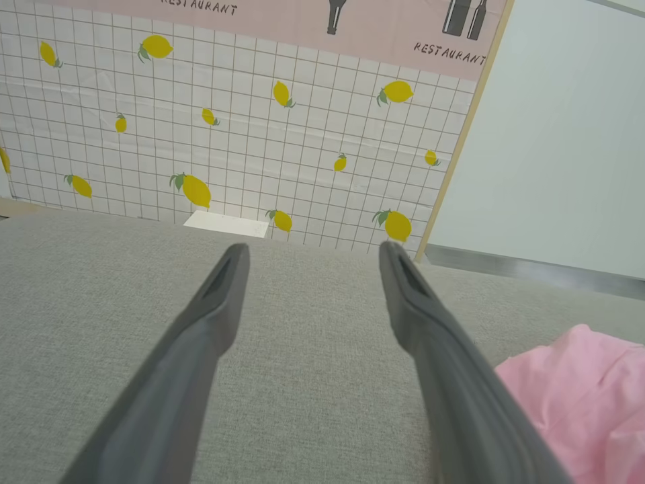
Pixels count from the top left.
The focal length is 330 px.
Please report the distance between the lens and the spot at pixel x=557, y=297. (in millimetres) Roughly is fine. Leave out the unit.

462

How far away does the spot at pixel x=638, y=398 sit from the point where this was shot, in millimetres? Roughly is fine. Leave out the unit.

213

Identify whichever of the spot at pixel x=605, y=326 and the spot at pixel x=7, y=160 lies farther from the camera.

spot at pixel x=7, y=160

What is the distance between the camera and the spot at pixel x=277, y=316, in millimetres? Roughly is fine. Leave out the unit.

305

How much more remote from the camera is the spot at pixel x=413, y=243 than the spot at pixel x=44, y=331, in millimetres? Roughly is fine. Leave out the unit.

746

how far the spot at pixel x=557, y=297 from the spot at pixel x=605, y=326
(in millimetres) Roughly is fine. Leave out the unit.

63

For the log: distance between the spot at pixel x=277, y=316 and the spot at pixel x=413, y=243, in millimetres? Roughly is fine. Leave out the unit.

752

